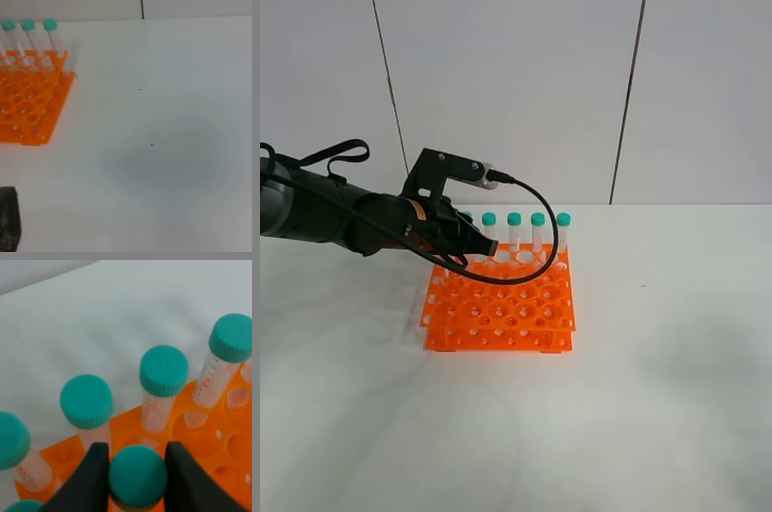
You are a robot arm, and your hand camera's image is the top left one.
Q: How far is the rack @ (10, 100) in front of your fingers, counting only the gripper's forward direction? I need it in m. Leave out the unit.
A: 0.377
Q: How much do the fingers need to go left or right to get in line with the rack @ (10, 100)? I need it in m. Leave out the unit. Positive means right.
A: -0.189
